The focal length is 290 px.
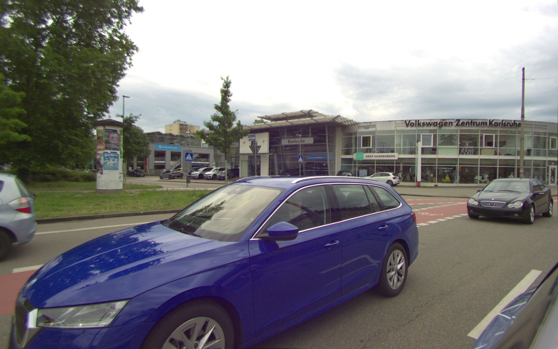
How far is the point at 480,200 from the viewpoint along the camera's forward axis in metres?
9.76

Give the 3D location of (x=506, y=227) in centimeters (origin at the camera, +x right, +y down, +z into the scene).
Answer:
(656, 153, 820)

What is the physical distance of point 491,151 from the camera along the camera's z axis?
1246 inches

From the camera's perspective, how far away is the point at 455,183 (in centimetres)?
3174

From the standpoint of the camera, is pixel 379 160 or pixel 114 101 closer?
pixel 114 101

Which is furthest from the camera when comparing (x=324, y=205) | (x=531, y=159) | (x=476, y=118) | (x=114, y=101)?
(x=531, y=159)

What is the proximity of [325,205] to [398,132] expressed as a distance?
108 feet

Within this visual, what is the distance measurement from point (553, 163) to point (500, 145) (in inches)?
375

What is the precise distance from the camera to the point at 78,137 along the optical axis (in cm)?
2336

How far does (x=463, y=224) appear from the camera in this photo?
8588mm

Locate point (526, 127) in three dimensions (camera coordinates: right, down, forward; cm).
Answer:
(2668, -444, 3068)

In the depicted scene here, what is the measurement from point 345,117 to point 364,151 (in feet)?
22.5

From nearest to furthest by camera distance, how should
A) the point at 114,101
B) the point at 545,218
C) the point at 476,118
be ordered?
the point at 545,218
the point at 114,101
the point at 476,118

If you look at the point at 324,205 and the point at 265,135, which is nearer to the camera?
the point at 324,205

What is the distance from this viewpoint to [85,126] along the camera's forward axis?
978 inches

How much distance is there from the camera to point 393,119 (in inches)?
1316

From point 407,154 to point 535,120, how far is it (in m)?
14.4

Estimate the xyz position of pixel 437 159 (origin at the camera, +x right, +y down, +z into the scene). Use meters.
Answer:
(18.65, -1.29, 33.22)

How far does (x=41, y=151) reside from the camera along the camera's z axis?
22994mm

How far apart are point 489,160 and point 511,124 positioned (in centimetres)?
416

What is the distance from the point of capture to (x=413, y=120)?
32.6 m

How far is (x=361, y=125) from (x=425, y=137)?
8671mm

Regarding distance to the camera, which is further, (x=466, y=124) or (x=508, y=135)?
(x=508, y=135)
